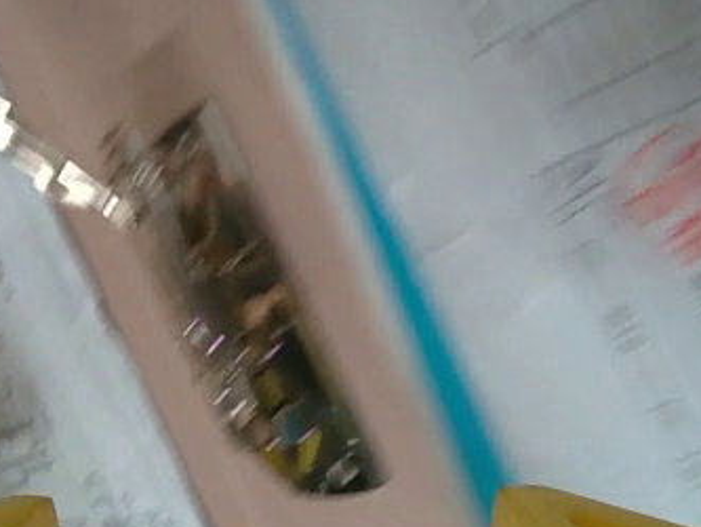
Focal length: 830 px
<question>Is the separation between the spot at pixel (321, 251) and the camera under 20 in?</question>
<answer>Yes.</answer>
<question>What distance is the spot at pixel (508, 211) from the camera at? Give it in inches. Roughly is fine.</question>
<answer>About 6 in.</answer>
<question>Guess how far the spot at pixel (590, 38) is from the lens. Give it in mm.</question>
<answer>About 141 mm.</answer>
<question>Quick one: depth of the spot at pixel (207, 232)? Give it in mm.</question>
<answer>About 201 mm.</answer>
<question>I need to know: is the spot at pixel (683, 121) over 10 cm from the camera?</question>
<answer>Yes.</answer>
